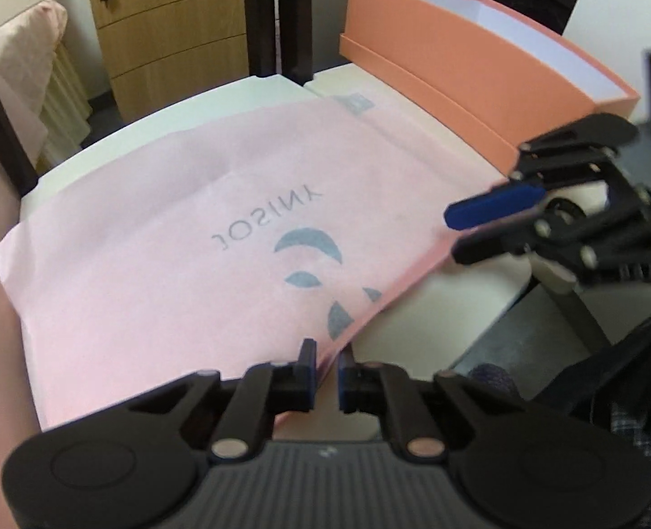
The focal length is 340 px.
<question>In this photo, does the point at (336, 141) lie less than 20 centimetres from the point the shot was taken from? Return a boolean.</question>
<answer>false</answer>
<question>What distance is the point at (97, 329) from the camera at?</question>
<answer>~17.2 centimetres</answer>
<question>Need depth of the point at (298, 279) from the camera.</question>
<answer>~19.9 centimetres</answer>
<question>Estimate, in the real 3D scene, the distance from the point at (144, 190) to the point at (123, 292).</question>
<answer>~8.3 centimetres</answer>
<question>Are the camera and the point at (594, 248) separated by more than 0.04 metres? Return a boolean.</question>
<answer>true</answer>
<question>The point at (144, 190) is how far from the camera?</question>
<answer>~22.3 centimetres</answer>
